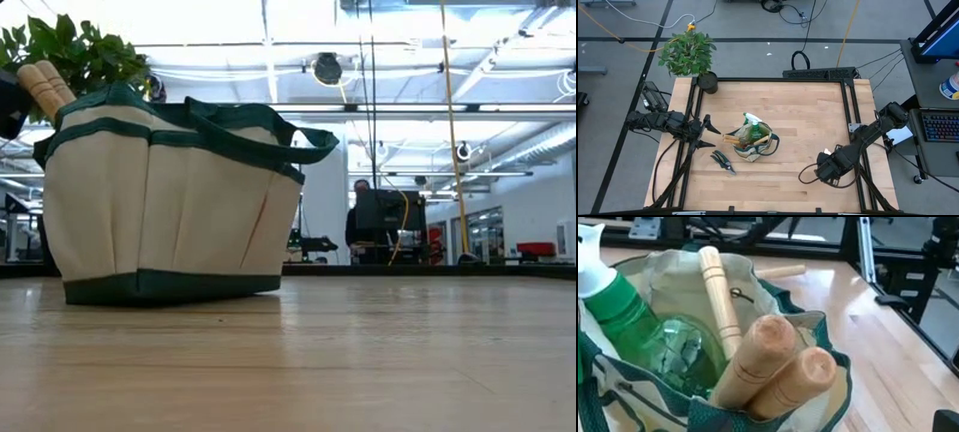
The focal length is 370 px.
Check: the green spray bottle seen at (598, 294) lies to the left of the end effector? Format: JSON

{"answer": true}

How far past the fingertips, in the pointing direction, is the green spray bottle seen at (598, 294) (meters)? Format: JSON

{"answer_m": 0.110}

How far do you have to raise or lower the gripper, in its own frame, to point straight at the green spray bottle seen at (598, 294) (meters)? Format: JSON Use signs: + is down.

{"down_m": -0.019}

